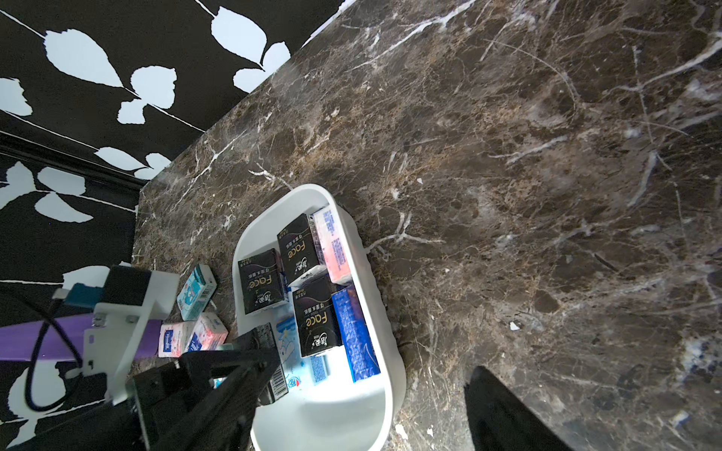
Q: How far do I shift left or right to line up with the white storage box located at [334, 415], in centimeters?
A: 2.6 cm to the left
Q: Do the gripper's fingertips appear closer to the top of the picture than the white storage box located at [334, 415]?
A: Yes
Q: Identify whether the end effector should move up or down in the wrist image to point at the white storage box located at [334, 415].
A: Down
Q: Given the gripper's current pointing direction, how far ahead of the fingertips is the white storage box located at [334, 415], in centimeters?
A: 10.1 cm
